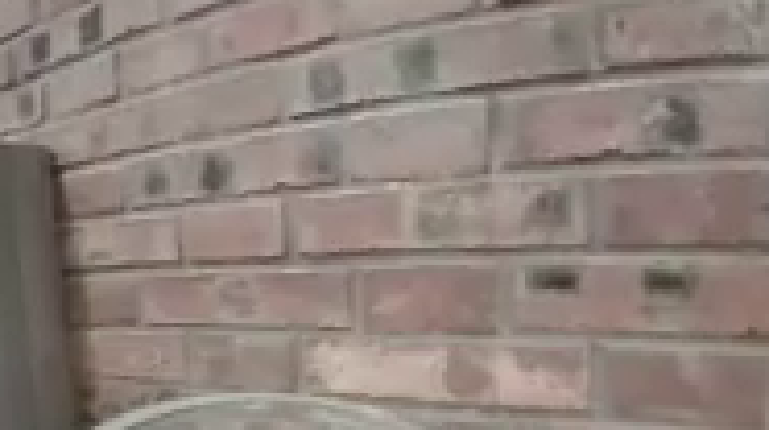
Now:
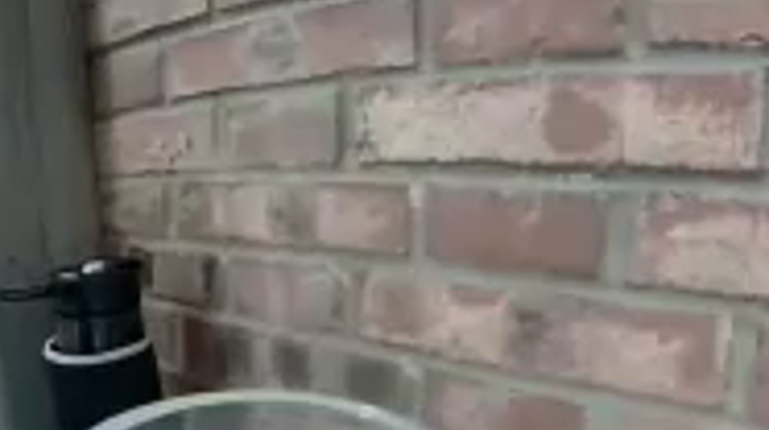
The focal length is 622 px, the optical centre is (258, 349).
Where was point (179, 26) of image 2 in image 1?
[153, 266]
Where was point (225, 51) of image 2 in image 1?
[195, 293]
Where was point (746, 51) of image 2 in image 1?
[578, 334]
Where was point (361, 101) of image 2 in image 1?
[309, 347]
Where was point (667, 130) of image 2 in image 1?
[527, 384]
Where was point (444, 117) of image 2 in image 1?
[373, 366]
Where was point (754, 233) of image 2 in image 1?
out of view
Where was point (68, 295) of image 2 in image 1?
out of view
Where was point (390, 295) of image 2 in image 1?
out of view
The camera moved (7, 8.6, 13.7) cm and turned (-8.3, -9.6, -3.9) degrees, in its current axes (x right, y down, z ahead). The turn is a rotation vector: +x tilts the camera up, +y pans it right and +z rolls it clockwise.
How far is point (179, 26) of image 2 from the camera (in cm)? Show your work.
Same point in image 1: (153, 266)
Lens distortion: too large to triangulate
Depth ~ 47.3 cm
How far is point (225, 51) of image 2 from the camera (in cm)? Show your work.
Same point in image 1: (195, 293)
Lens distortion: too large to triangulate
Depth ~ 44.5 cm
